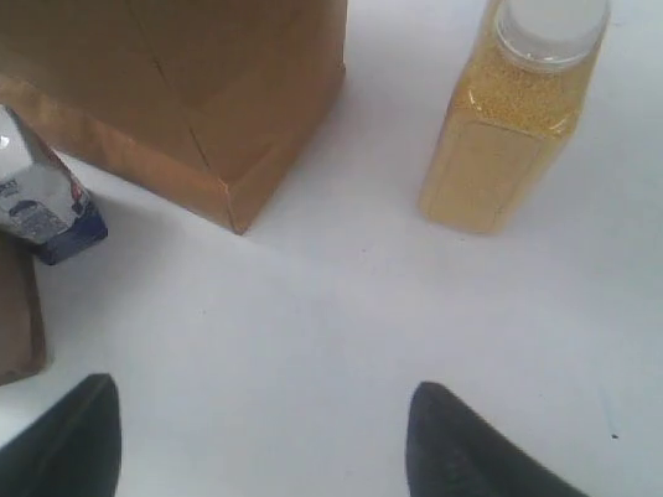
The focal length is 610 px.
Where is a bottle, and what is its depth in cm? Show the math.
Location: (513, 118)
Opposite edges: (454, 89), (575, 128)
Span in pixels = √((575 − 454)² + (128 − 89)²) = 127 px
Real span ≈ 5.3 cm
Distance from the camera = focal length × real span / span in pixels = 610 × 5.3 / 127 = 25.5 cm
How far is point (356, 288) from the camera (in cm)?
38.2
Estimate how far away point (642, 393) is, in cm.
34.4
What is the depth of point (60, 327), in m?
0.396
